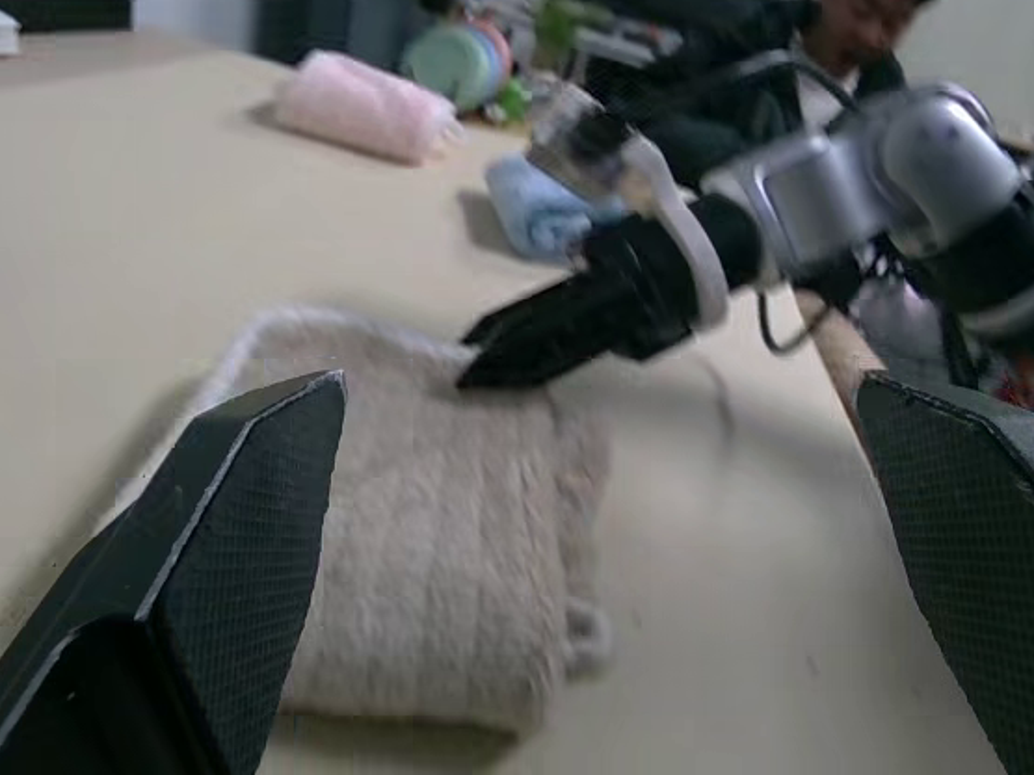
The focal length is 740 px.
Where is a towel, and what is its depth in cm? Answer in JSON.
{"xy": [343, 101], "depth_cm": 58.5}
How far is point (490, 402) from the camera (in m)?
0.276
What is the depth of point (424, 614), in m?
0.177
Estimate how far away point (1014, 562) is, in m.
0.068
